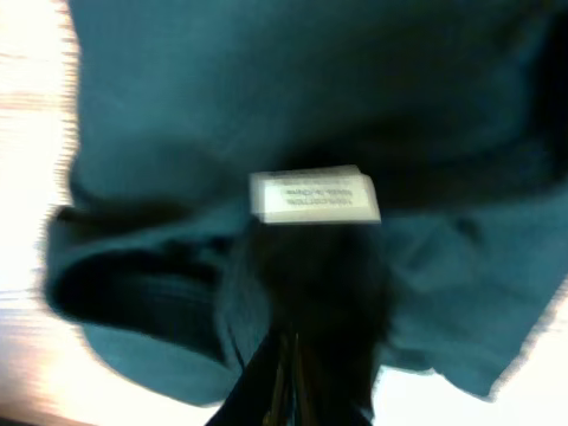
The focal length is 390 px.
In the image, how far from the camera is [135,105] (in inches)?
7.05

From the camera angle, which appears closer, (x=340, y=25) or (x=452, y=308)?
(x=340, y=25)

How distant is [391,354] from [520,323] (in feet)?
0.203

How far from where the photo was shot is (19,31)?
0.186 meters

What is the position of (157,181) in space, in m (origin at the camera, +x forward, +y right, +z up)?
(0.190, -0.062, 0.015)

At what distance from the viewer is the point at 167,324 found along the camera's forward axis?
19.4 cm

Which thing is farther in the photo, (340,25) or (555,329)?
(555,329)

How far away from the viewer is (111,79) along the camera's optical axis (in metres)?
0.176

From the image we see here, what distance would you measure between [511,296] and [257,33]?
15.8 cm

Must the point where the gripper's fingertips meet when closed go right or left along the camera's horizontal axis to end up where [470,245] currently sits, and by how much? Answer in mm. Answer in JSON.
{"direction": "right", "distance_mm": 77}

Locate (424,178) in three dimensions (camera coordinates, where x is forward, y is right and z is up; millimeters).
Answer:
(158, 58, 14)

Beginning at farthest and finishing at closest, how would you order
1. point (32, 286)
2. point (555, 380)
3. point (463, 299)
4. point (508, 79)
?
point (32, 286) → point (555, 380) → point (463, 299) → point (508, 79)

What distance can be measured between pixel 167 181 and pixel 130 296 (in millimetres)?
64

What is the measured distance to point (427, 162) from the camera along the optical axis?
158 mm

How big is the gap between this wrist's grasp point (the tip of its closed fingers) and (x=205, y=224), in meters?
0.101

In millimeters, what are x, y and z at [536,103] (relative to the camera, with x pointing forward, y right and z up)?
(139, 93, 40)

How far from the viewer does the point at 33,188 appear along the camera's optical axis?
228mm

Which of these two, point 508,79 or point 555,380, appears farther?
point 555,380

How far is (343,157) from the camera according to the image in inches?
6.59

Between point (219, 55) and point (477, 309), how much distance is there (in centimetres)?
16.0

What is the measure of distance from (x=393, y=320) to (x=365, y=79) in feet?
0.353

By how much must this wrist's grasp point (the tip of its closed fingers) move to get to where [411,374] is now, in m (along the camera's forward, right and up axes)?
(0.118, 0.070, -0.056)

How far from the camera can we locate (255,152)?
175 millimetres

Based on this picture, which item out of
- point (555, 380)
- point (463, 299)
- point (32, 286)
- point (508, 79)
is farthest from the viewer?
point (32, 286)

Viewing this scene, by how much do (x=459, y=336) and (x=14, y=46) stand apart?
0.258 metres

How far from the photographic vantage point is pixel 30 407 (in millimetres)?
343

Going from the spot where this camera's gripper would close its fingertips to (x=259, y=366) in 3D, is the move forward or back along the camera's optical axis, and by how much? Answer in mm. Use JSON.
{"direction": "back", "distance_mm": 23}
